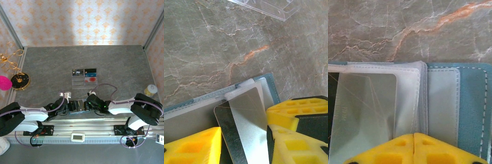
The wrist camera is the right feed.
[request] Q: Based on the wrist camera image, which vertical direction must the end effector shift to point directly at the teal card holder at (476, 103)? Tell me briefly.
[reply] Shift up, then it points at the teal card holder at (476, 103).
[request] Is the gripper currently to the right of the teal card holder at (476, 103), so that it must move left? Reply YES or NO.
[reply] NO
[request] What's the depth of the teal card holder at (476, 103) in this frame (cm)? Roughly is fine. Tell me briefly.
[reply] Maybe 8 cm.
